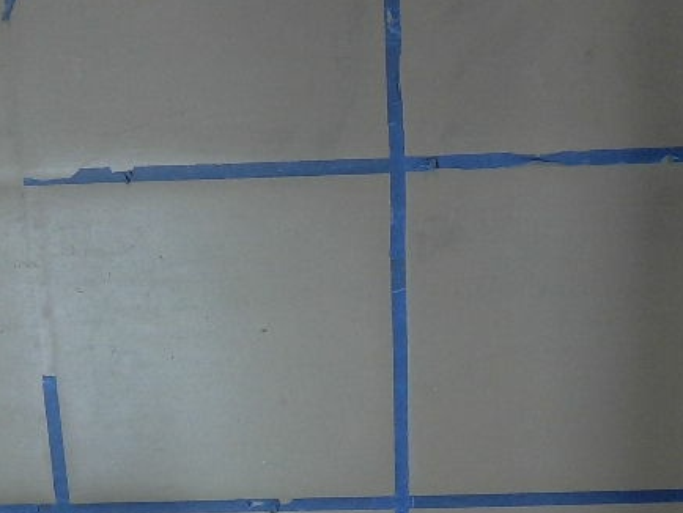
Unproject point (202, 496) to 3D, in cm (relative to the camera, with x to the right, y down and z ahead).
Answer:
(-10.1, 17.4, 52.2)

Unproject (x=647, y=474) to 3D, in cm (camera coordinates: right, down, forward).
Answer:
(21.8, 15.5, 51.4)

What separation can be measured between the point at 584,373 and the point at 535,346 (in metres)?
0.04

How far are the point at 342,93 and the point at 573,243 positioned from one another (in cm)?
18.4

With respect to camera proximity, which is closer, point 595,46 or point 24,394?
point 595,46

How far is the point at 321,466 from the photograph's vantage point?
1.697ft

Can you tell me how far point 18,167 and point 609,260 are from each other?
0.40m

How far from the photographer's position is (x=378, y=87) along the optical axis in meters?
0.48

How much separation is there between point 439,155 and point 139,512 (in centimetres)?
33.2

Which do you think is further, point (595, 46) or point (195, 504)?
point (195, 504)

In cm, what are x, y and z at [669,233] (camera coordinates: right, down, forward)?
(22.0, -1.5, 49.2)

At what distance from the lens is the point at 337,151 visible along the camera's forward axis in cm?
48.9

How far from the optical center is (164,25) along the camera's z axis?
0.48 m

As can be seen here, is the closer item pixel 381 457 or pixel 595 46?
pixel 595 46

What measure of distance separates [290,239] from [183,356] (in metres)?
0.11

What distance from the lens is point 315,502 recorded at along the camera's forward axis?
1.708 feet

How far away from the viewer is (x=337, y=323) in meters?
0.50

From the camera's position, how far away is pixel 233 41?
0.48 meters

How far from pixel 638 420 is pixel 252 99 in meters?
0.34

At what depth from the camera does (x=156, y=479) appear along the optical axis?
1.707ft

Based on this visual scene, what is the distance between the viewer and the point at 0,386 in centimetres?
51.3
